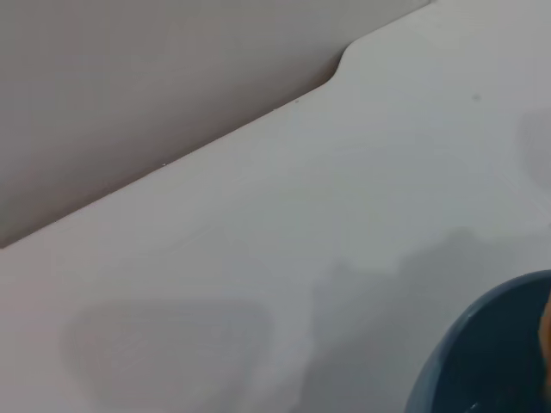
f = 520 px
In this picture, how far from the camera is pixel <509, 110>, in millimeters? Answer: roughly 400 mm
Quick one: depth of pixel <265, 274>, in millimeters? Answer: roughly 304 mm
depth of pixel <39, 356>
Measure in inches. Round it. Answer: roughly 11 in
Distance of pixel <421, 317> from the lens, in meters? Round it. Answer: roughly 0.30 m
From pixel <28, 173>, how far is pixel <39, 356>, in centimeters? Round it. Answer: roughly 10 cm
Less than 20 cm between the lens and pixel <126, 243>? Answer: nope
